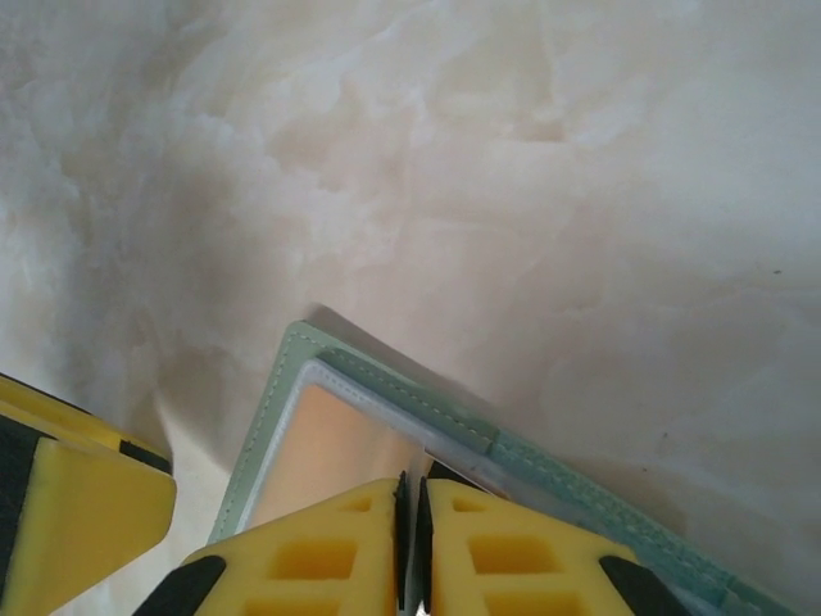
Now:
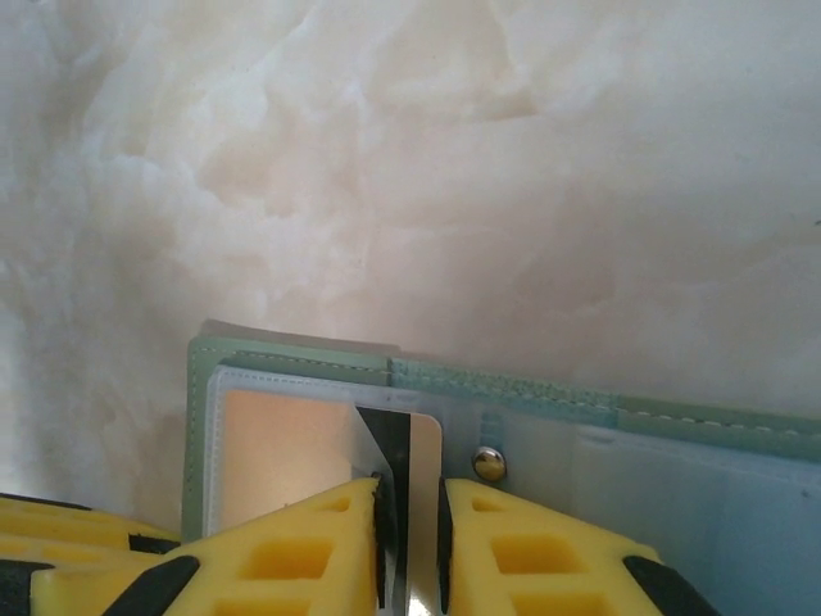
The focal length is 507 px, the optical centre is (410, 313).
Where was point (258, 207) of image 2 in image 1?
[312, 179]
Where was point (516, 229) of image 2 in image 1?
[527, 235]
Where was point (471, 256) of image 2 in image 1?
[485, 251]
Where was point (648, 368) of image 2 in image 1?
[614, 372]
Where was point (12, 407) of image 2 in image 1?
[54, 317]
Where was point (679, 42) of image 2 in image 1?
[693, 103]
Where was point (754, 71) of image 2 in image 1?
[749, 138]
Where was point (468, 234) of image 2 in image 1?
[487, 232]
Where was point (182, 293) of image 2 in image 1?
[230, 242]
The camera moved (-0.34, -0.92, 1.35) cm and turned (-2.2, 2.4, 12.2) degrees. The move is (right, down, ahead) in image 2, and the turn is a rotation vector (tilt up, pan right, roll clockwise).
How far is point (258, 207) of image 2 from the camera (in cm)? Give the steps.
Same point in image 1: (312, 179)
Lens distortion: small
Without the rotation = (312, 179) rotated by (2.2, -2.4, -12.2) degrees = (260, 183)
Shift in y = 183 − 207 = -24 px
Pixels from centre = 183 − 313 = -130 px
Depth = (focal length × move down − pixels from centre × move ahead) / shift = (507 × (-0.92) − (-130) × 1.35) / (-24) = (-466.44 − (-175.5)) / (-24) = -290.94 / (-24) = 12.1 cm
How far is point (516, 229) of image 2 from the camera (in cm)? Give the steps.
Same point in image 1: (527, 235)
Lens distortion: small
Without the rotation = (527, 235) rotated by (2.2, -2.4, -12.2) degrees = (485, 195)
Shift in y = 195 − 229 = -34 px
Pixels from centre = 195 − 313 = -118 px
Depth = (focal length × move down − pixels from centre × move ahead) / shift = (507 × (-0.92) − (-118) × 1.35) / (-34) = (-466.44 − (-159.3)) / (-34) = -307.14 / (-34) = 9.0 cm
